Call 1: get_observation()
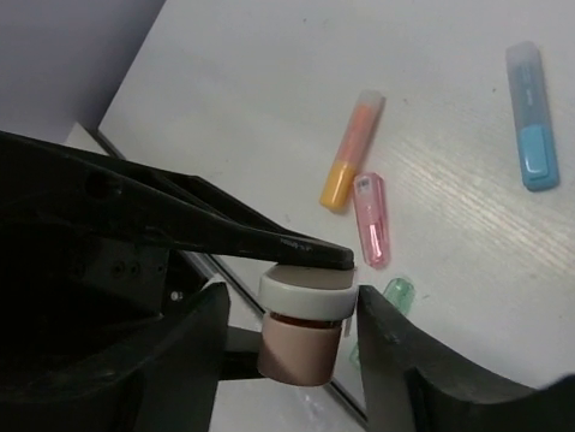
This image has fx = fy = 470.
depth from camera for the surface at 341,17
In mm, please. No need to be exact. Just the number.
493

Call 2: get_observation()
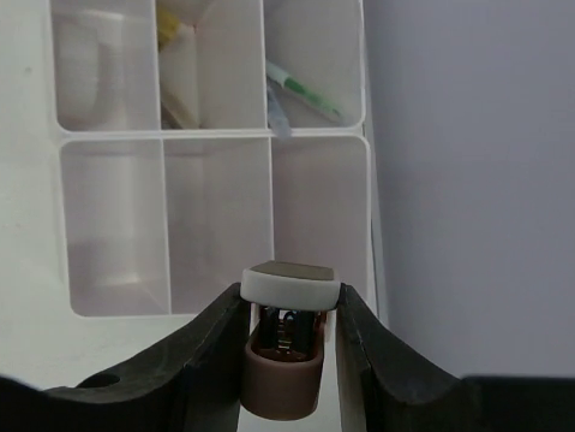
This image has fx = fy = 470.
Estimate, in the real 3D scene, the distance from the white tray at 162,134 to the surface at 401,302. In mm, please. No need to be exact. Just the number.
293

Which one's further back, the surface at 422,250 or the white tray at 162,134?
surface at 422,250

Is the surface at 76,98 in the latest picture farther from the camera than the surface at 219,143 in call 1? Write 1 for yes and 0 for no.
0

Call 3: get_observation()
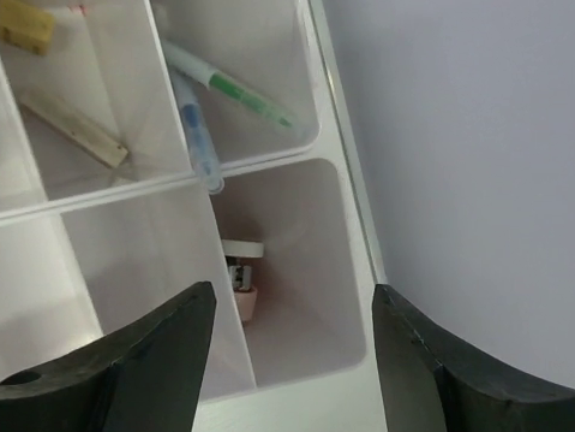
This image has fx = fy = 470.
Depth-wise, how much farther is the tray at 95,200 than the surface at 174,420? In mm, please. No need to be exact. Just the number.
67

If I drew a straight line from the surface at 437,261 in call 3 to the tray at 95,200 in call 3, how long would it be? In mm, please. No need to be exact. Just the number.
278

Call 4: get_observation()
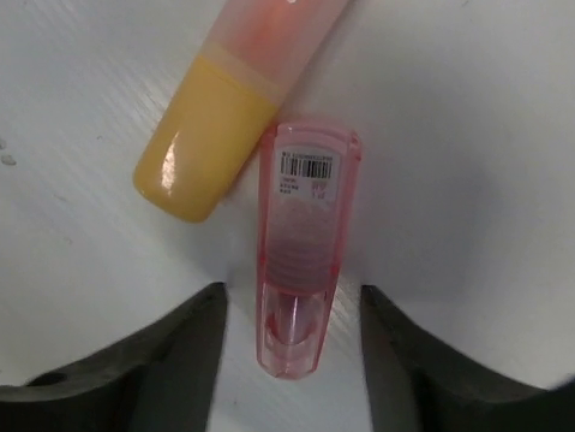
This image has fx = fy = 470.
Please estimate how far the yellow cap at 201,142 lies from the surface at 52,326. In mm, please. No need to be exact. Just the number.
99

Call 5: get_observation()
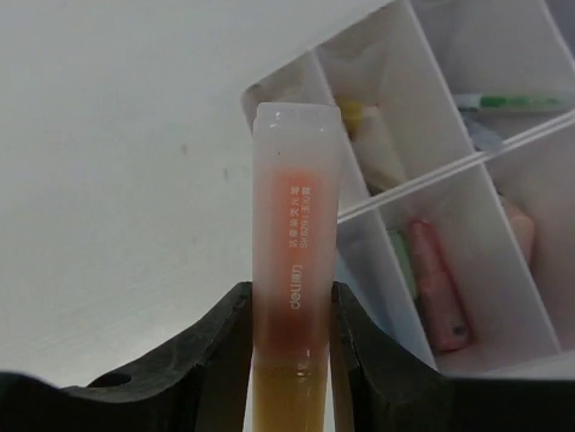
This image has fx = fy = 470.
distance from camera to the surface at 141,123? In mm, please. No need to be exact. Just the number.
354

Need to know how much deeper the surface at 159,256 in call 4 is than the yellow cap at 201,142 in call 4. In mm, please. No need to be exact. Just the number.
33

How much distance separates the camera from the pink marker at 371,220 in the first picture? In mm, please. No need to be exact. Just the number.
411

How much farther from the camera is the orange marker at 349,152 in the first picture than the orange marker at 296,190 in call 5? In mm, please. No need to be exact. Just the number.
309

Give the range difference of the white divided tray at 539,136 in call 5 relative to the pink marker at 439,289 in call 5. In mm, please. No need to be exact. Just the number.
-94

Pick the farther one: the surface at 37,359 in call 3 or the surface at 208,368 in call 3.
surface at 37,359 in call 3

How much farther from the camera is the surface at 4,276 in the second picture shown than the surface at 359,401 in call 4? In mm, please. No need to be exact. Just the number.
127

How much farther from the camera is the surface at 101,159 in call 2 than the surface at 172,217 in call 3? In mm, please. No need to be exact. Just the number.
89

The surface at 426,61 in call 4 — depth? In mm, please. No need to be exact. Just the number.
121

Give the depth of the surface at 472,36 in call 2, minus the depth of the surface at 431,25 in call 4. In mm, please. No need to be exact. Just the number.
242

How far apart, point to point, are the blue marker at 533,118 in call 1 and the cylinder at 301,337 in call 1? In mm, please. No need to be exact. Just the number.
305

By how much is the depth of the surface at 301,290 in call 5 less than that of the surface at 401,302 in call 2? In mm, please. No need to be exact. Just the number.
313

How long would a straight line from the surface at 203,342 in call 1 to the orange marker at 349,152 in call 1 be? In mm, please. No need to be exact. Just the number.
342

